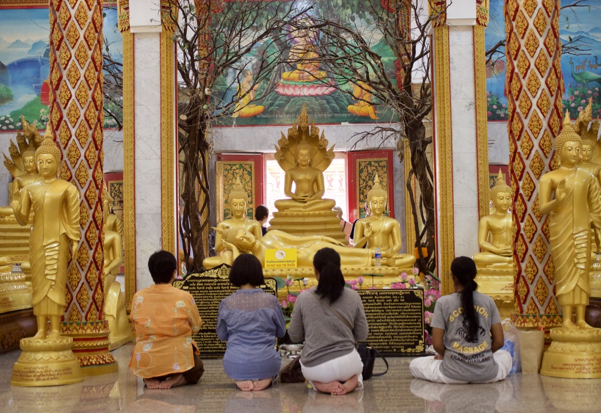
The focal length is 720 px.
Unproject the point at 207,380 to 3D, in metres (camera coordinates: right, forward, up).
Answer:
(-0.80, 6.14, -1.49)

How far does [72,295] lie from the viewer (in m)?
6.70

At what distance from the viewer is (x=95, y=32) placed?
6.97m

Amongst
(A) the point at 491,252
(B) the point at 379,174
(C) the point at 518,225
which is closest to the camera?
(C) the point at 518,225

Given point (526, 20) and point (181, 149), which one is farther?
point (181, 149)

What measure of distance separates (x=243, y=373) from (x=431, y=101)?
22.6 ft

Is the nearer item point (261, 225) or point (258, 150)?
point (261, 225)

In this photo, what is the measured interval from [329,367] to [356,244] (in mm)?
4571

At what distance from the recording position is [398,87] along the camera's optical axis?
14.5 meters

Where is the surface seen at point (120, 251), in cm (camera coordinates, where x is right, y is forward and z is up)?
(-238, 945, -59)

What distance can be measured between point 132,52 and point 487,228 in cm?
537

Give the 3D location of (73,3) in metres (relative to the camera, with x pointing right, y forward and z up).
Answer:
(-2.18, 6.87, 1.95)

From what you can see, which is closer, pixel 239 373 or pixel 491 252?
pixel 239 373

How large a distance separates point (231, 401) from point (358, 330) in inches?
41.7

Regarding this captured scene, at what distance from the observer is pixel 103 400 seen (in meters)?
5.38

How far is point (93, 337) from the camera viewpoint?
6.67m

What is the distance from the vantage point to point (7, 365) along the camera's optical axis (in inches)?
292

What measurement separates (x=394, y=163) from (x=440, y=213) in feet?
19.0

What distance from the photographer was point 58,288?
623 cm

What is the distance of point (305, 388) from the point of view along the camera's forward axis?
18.6ft

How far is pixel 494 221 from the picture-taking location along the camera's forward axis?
954 cm

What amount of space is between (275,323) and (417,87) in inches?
388

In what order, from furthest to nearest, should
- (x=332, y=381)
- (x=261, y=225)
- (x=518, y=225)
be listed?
(x=261, y=225) → (x=518, y=225) → (x=332, y=381)
